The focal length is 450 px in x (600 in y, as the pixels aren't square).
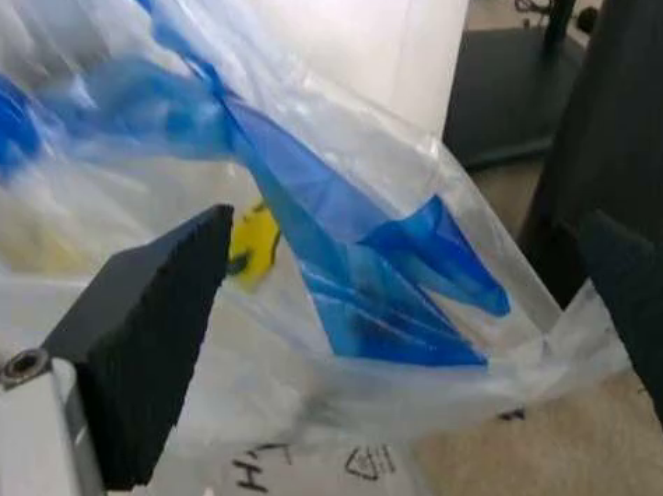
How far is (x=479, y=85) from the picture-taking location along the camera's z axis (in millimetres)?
1090

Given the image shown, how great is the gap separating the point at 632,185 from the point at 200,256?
641 millimetres

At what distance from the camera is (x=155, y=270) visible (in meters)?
0.093

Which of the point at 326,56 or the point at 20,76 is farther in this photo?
the point at 326,56

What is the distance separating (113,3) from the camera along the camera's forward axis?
23.0cm

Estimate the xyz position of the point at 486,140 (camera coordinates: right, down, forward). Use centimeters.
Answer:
(33.5, -17.4, 95.3)

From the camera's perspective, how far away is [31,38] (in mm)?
220

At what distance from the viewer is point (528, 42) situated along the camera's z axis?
1262mm

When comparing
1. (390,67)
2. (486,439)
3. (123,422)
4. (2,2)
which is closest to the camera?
(123,422)

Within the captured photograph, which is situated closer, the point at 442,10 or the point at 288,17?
the point at 288,17

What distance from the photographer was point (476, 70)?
113.6 cm

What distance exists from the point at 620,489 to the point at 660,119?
378 mm

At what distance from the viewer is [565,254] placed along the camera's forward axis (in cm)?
67.3

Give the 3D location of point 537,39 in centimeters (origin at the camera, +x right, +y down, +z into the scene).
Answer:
(61.4, -46.4, 128.4)

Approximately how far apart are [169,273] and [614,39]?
2.088ft

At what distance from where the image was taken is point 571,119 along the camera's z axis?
629mm

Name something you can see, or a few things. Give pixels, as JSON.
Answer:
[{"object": "bag", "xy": [340, 261]}]

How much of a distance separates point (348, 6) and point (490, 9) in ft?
4.621
